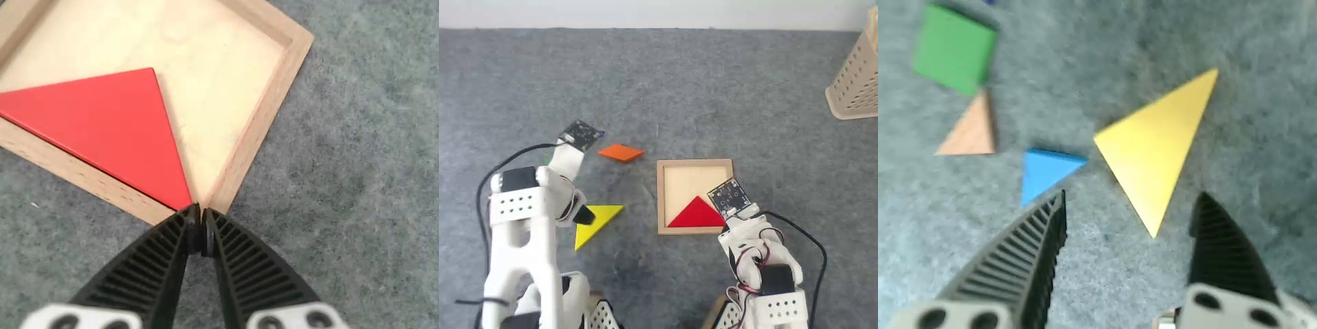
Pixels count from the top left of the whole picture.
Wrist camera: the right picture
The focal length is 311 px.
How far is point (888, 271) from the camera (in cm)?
20.6
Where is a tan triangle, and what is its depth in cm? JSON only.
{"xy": [971, 131], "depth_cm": 15.9}
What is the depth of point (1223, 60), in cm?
14.8
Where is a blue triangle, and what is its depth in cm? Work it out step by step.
Position in the image: (1046, 174)
Edges: (1031, 149), (1055, 183)
Size in pixels = √((1055 − 1031)² + (183 − 149)²) = 42 px
True size ≈ 2.2 cm
Distance = focal length × true size / size in pixels = 311 × 2.2 / 42 = 16.3 cm
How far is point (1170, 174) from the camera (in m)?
0.161
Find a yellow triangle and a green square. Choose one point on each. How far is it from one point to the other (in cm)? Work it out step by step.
Yellow triangle: pixel (1160, 144), depth ≈ 15.7 cm
Green square: pixel (953, 48), depth ≈ 14.7 cm
Gap across the image ≈ 10.9 cm
Depth gap = 15.7 − 14.7 = 1.0 cm
Straight-line distance = √(gap across the image² + depth gap²) = √(10.9² + 1.0²) = 10.9 cm
